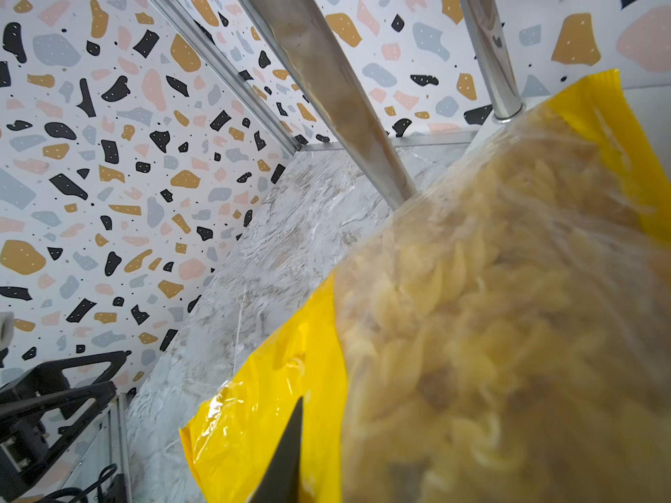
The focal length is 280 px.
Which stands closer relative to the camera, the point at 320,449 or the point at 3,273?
the point at 320,449

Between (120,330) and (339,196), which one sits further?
(120,330)

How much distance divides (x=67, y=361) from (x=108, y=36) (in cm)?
56.8

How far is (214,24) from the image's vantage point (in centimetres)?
57.0

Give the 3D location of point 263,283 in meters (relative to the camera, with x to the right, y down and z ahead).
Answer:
(-0.138, 0.059, 0.545)

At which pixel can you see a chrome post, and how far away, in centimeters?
(334, 99), 18.0 centimeters

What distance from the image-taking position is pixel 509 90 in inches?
11.00

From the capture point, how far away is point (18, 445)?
0.231 metres

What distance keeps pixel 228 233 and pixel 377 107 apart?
0.488m

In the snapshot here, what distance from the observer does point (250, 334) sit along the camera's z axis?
0.493m

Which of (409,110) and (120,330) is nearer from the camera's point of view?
(409,110)

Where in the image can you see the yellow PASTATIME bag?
(506, 304)

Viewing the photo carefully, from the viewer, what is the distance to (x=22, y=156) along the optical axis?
1.694 feet

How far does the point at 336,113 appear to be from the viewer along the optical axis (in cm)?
18.6

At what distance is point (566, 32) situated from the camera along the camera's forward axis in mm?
284

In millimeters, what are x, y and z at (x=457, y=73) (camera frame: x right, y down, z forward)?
(167, -227, 382)

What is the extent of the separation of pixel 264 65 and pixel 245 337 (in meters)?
0.517

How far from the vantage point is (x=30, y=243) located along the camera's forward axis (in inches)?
21.46

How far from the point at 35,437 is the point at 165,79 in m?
0.632
